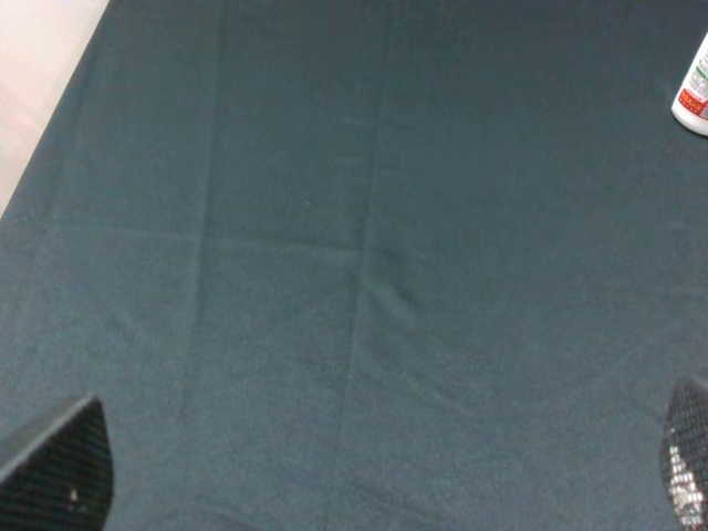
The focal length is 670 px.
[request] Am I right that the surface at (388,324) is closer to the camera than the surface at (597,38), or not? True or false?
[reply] true
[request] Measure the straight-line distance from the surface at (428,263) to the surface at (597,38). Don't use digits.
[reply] twenty-seven centimetres
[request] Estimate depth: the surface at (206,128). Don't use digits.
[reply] forty-eight centimetres
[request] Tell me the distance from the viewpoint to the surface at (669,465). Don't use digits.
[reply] twelve centimetres
